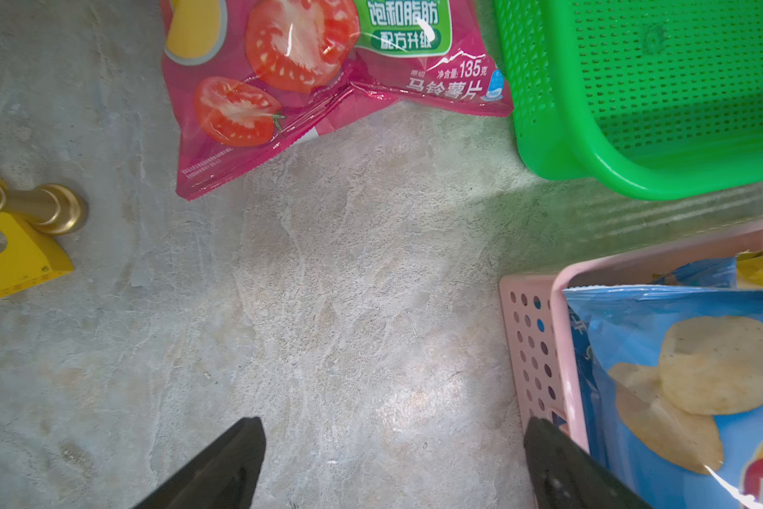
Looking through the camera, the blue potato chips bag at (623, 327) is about 14.7 centimeters away.
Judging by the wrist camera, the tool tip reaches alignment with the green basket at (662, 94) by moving up.
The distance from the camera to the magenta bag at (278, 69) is 13.5 centimeters.
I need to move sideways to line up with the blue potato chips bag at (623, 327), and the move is 11.8 centimeters right.
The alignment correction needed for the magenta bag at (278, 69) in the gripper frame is 5.6 centimeters left and 10.5 centimeters up.
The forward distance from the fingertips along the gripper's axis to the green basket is 25.0 centimeters.
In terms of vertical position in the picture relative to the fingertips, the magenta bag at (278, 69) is further up.
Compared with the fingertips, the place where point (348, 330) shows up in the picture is higher.
